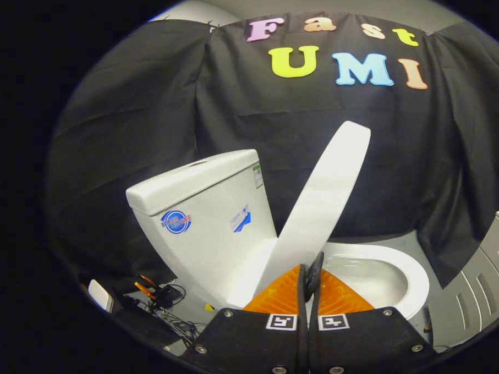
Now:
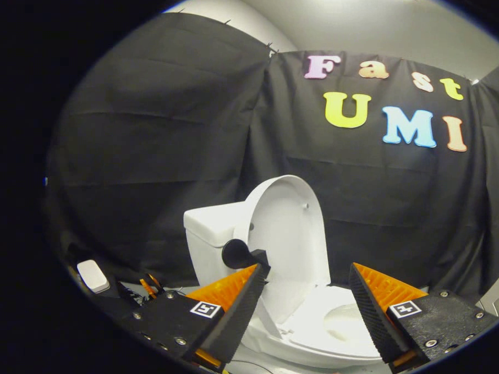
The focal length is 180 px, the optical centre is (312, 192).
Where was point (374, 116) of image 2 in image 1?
[324, 63]
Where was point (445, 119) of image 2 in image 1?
[400, 61]
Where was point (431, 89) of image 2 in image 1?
[382, 37]
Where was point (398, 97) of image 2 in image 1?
[347, 45]
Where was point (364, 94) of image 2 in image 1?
[311, 45]
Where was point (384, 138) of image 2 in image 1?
[338, 81]
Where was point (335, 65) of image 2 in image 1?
[278, 25]
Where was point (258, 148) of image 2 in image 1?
[208, 115]
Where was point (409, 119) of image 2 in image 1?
[361, 62]
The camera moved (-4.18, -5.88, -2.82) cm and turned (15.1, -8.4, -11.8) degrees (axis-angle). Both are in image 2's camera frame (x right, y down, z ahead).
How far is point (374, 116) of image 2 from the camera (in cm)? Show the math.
Match in image 1: (324, 63)
Lens distortion: too large to triangulate
Estimated depth ≈ 104.7 cm
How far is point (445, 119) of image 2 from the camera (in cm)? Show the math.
Match in image 1: (400, 61)
Lens distortion: too large to triangulate
Estimated depth ≈ 88.0 cm
